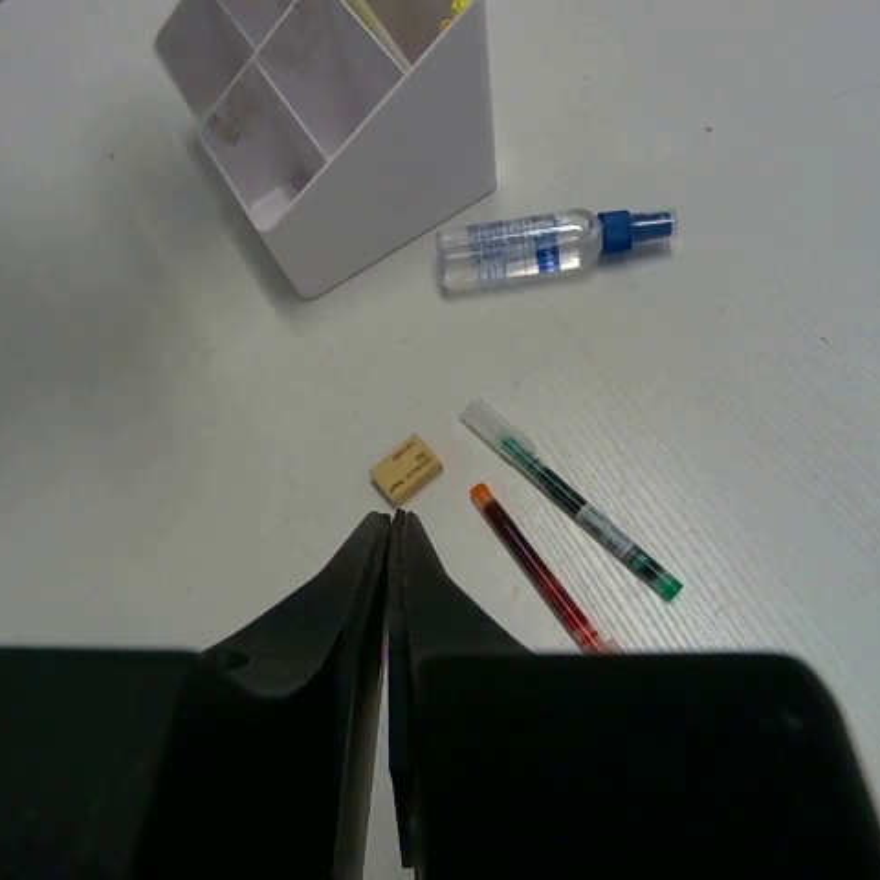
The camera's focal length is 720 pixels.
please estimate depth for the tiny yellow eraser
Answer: Roughly 374 millimetres
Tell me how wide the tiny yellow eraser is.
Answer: Roughly 24 millimetres
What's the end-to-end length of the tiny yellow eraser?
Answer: Roughly 34 millimetres
